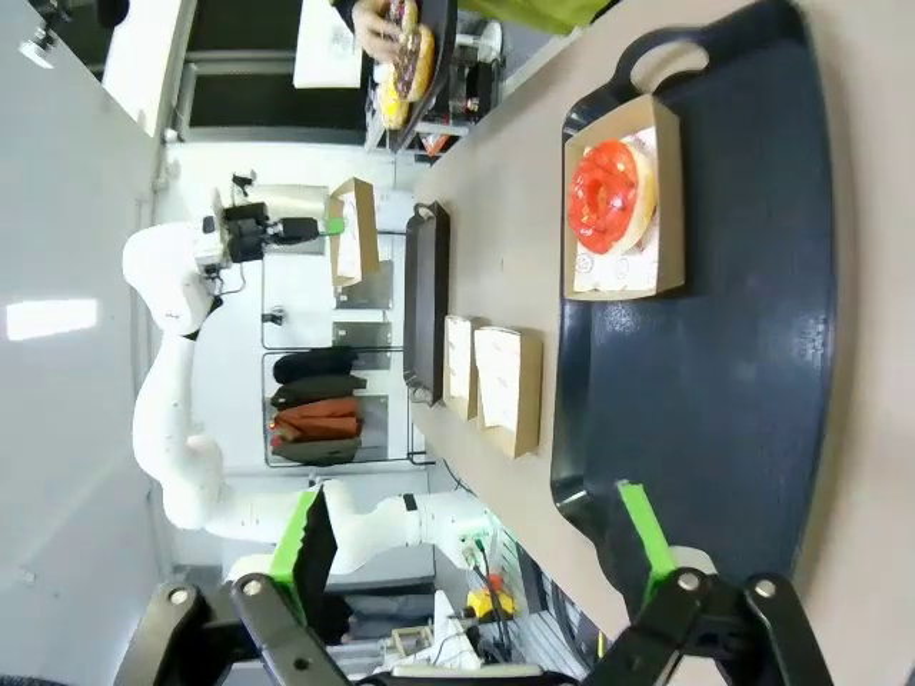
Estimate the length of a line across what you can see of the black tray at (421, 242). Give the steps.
Physical span ≈ 40.7 cm
Opposite edges: (423, 400), (428, 206)
Span in pixels = √((428 − 423)² + (400 − 206)²) = 194 px
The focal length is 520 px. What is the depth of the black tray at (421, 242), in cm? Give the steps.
Distance from the camera = focal length × physical span / span in pixels = 520 × 40.7 / 194 = 109.1 cm
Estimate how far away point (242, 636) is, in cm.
10.2
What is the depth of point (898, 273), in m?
0.186
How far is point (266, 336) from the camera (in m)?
4.103
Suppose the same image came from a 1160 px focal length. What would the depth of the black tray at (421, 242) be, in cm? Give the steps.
Distance from the camera = focal length × physical span / span in pixels = 1160 × 40.7 / 194 = 243.4 cm
